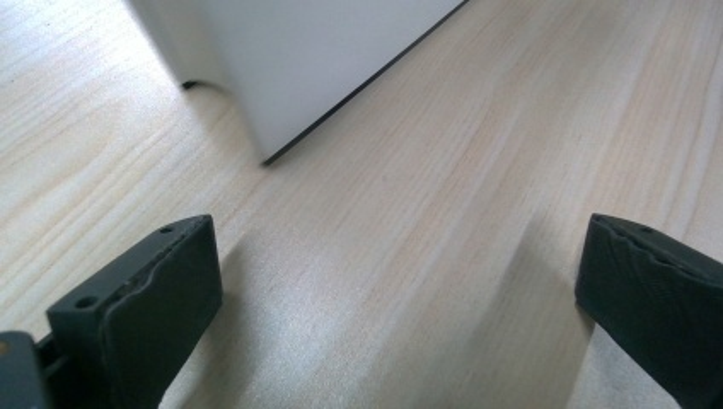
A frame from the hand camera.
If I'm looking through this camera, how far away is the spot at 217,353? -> Around 92mm.
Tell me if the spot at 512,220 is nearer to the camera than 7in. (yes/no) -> Yes
